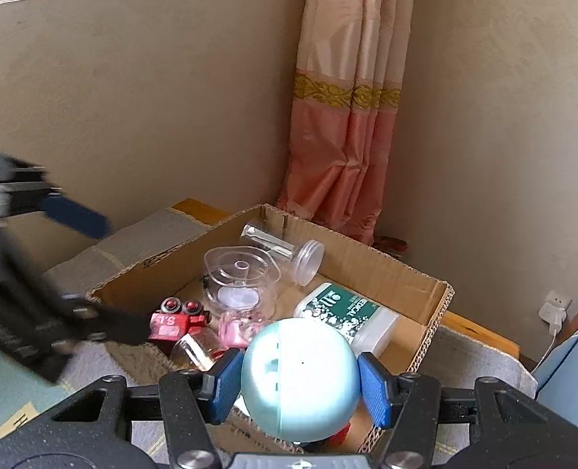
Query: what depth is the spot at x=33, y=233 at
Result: About 413mm.
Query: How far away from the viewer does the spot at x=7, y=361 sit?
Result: About 269mm.
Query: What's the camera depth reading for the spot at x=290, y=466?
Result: About 52mm.
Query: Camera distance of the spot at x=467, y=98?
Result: About 843mm.
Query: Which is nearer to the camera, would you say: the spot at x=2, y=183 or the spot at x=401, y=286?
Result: The spot at x=2, y=183.
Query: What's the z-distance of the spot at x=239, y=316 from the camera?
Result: About 326mm.
